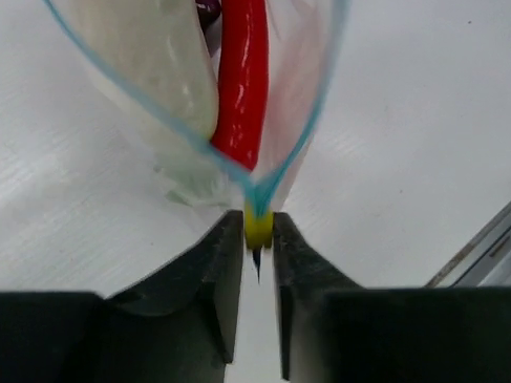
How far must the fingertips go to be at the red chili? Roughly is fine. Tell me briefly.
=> The gap between the jaw tips and the red chili is about 8 centimetres.
